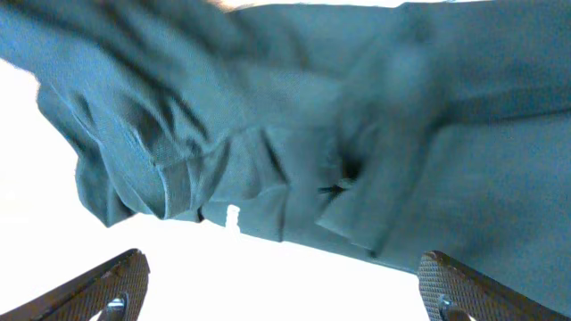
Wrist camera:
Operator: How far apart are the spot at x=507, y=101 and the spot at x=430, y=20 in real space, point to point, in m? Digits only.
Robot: 0.056
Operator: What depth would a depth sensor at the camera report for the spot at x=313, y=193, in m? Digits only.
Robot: 0.201
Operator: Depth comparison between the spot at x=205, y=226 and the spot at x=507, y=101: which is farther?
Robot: spot at x=205, y=226
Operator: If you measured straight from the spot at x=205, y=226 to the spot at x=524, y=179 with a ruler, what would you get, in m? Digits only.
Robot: 0.237
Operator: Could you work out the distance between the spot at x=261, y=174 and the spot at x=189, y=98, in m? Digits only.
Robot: 0.064
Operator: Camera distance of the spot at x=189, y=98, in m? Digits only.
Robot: 0.161
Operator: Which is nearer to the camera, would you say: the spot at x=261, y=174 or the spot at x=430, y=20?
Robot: spot at x=430, y=20
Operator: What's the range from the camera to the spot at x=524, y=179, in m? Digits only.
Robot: 0.146
